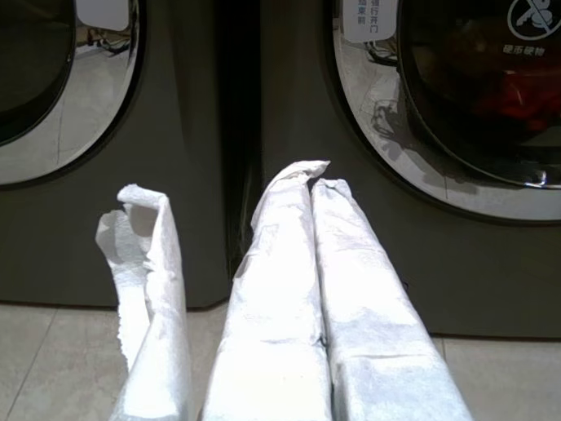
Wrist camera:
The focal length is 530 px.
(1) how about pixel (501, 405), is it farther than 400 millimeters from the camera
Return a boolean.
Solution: True
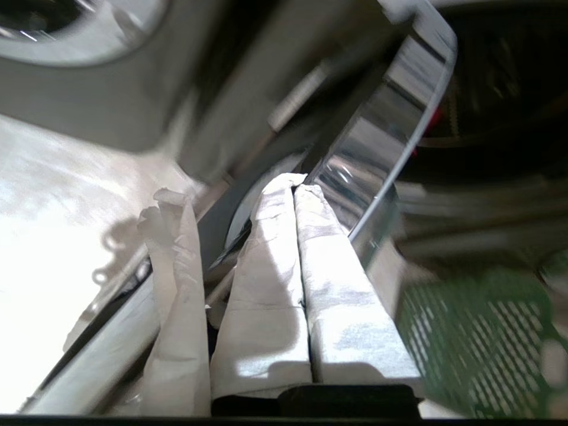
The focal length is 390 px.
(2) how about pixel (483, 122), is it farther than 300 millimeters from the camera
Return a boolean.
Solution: True
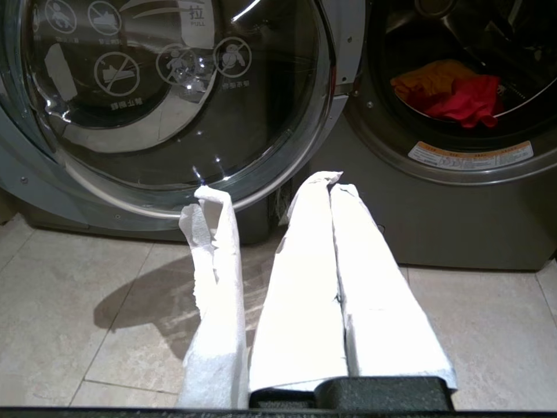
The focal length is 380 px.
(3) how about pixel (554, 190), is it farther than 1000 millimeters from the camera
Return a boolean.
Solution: False
